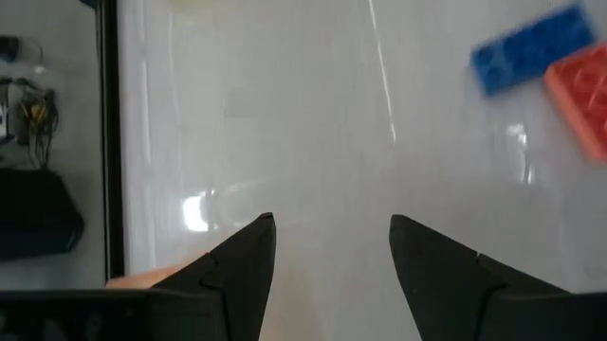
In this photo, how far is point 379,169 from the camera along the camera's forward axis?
0.866ft

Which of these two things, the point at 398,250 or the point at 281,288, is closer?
the point at 398,250

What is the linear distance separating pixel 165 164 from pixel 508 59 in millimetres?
385

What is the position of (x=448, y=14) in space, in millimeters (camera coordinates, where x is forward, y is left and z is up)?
(244, -114, 127)

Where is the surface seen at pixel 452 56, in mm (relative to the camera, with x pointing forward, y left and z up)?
(240, -116, 92)

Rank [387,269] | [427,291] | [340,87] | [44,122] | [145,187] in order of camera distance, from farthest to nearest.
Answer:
[44,122] > [145,187] > [340,87] > [387,269] > [427,291]

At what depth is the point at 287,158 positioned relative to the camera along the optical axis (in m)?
0.310

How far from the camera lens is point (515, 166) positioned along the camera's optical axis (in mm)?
216

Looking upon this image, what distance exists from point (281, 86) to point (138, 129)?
24.5 cm

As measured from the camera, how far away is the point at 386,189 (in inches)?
10.24

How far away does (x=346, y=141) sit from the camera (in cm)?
28.0

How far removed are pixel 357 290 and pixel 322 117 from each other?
0.160 meters

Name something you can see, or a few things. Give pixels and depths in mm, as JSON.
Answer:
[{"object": "blue block", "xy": [528, 49], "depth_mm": 200}, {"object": "red-orange block", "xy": [579, 98], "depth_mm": 186}]

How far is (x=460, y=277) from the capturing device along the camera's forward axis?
6.6 centimetres

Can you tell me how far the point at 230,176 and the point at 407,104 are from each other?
0.202 metres

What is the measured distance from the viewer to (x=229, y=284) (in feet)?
0.200

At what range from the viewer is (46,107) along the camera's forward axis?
246.7cm

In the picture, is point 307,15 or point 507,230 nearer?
point 507,230
